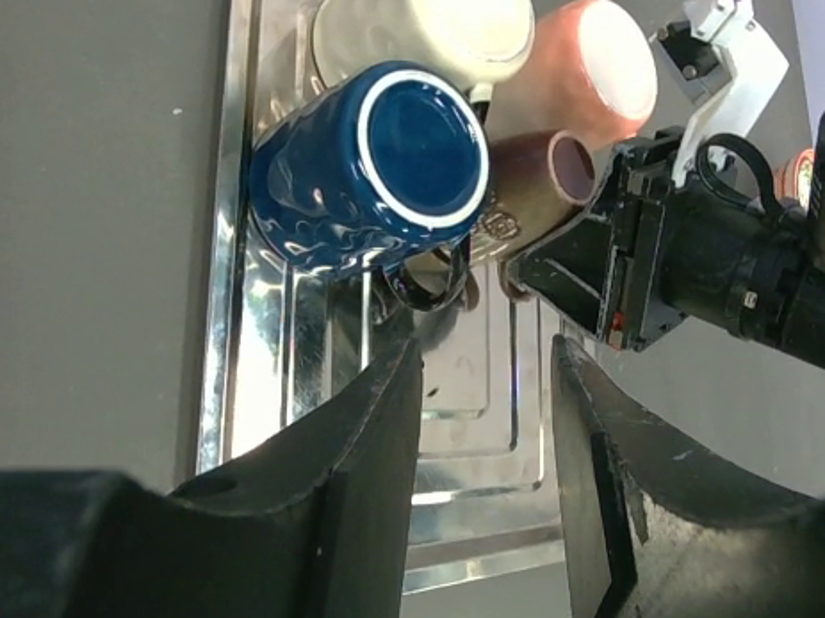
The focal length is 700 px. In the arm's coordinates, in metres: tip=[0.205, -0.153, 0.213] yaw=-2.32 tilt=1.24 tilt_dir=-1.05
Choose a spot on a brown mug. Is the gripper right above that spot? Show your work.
Brown mug: at (533, 177)
Where the gripper would land: (174, 400)
Gap right in the image ≈ 0.134 m
Gap up in the image ≈ 0.113 m
Image right, in the arm's axes = (cos(yaw), sin(yaw)) = (cos(-2.32), sin(-2.32)) = (-0.681, -0.732)
Image up, in the arm's axes = (-sin(yaw), cos(yaw)) = (0.732, -0.681)
Move = gap right × image right + gap up × image up = 0.134 × (-0.681, -0.732) + 0.113 × (0.732, -0.681) = (-0.009, -0.175) m
Goal = tip + move = (0.205, -0.153) + (-0.009, -0.175) = (0.196, -0.328) m
Distance to move = √((-0.009)² + (-0.175)²) = 0.175 m
Lined up (within 0.02 m)? 0.175 ≥ 0.02, so no
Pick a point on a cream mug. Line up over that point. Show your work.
Cream mug: at (426, 6)
Where the gripper would land: (174, 400)
Gap right in the image ≈ 0.061 m
Gap up in the image ≈ 0.174 m
Image right, in the arm's axes = (cos(yaw), sin(yaw)) = (cos(-2.32), sin(-2.32)) = (-0.681, -0.732)
Image up, in the arm's axes = (-sin(yaw), cos(yaw)) = (0.732, -0.681)
Move = gap right × image right + gap up × image up = 0.061 × (-0.681, -0.732) + 0.174 × (0.732, -0.681) = (0.086, -0.163) m
Goal = tip + move = (0.205, -0.153) + (0.086, -0.163) = (0.291, -0.316) m
Distance to move = √(0.086² + (-0.163)²) = 0.184 m
Already lined up (within 0.02 m)? 0.184 ≥ 0.02, so no
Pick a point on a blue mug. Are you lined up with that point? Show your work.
Blue mug: at (373, 166)
Where the gripper would land: (174, 400)
Gap right in the image ≈ 0.039 m
Gap up in the image ≈ 0.091 m
Image right, in the arm's axes = (cos(yaw), sin(yaw)) = (cos(-2.32), sin(-2.32)) = (-0.681, -0.732)
Image up, in the arm's axes = (-sin(yaw), cos(yaw)) = (0.732, -0.681)
Move = gap right × image right + gap up × image up = 0.039 × (-0.681, -0.732) + 0.091 × (0.732, -0.681) = (0.040, -0.091) m
Goal = tip + move = (0.205, -0.153) + (0.040, -0.091) = (0.245, -0.244) m
Distance to move = √(0.040² + (-0.091)²) = 0.099 m
Lined up (within 0.02 m)? 0.099 ≥ 0.02, so no
